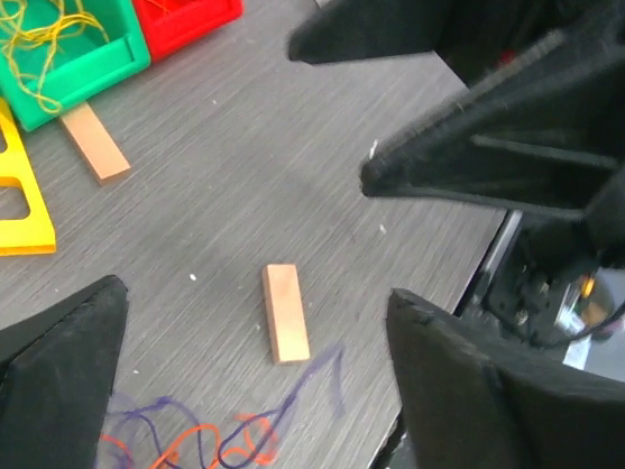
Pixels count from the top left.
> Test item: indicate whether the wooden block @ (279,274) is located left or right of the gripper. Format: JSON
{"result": "right"}
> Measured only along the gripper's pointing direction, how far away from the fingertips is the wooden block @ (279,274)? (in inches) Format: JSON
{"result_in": 5.5}
